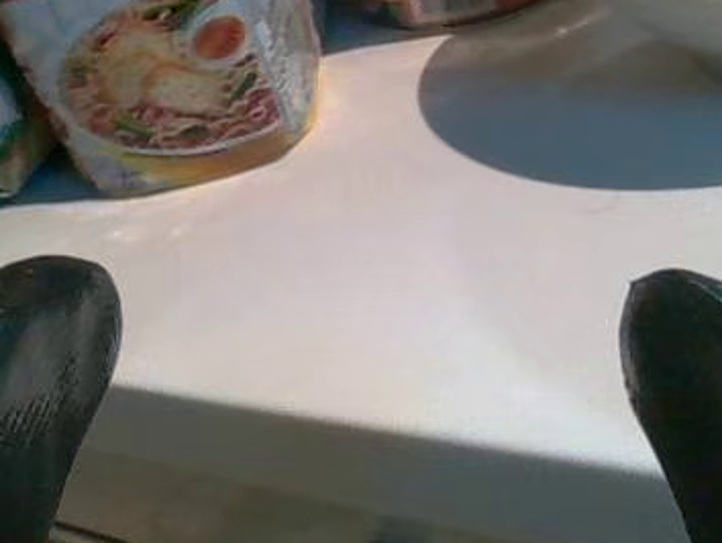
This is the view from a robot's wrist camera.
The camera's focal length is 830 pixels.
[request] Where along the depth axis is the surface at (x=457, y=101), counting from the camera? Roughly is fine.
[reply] It's 30cm away.
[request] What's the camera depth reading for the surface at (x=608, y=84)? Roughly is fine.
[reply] Somewhere near 28cm.
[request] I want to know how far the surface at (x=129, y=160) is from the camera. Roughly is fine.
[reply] Somewhere near 29cm.
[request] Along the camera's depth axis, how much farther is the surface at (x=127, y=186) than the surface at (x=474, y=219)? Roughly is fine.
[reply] Around 5cm, I think.
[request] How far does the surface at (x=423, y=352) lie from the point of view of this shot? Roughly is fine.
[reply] I'd estimate 21cm.
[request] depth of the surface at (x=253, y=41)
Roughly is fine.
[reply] 26cm.
